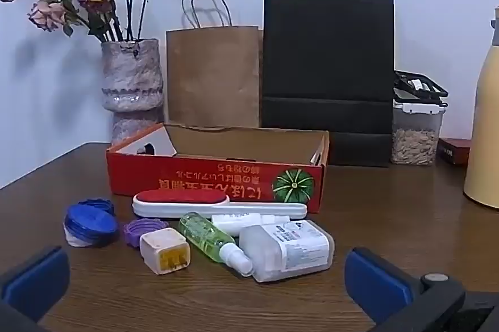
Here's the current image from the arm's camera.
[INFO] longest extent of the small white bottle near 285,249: 92 millimetres
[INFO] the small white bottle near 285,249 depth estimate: 402 millimetres
